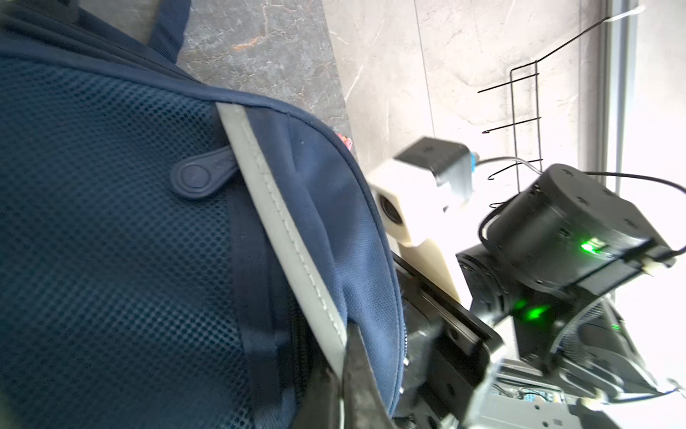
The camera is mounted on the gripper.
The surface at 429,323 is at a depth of 12.0 centimetres.
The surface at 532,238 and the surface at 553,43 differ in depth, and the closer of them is the surface at 532,238.
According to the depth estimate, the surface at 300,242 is 7.4 centimetres from the camera.
